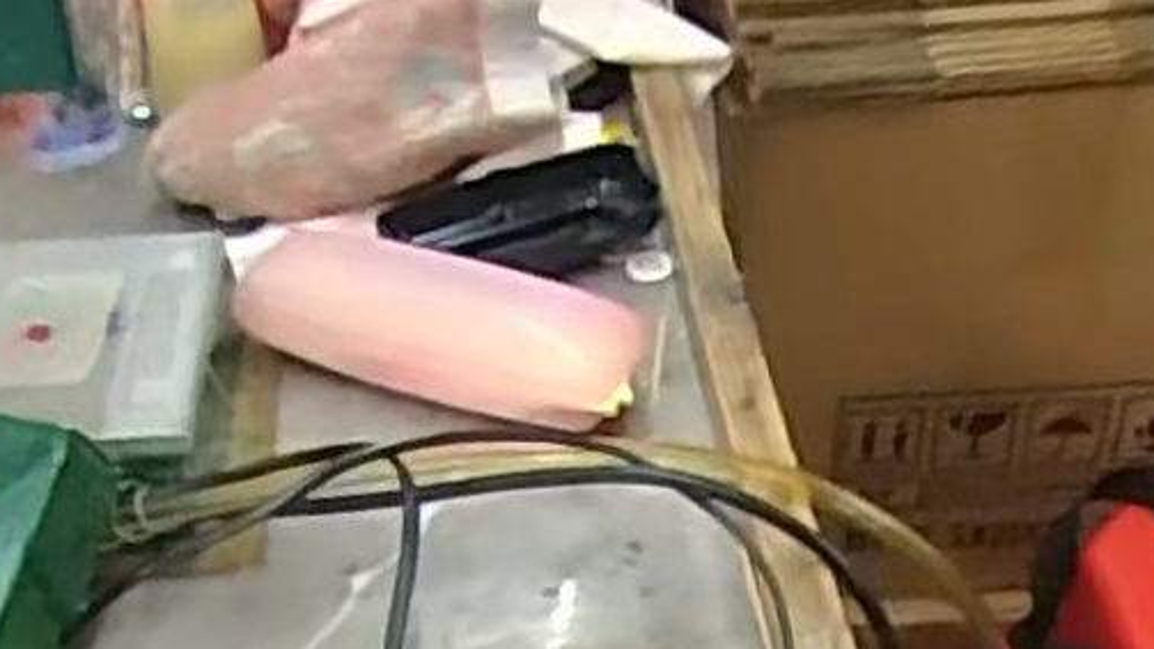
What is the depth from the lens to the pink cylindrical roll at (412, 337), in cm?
60.0
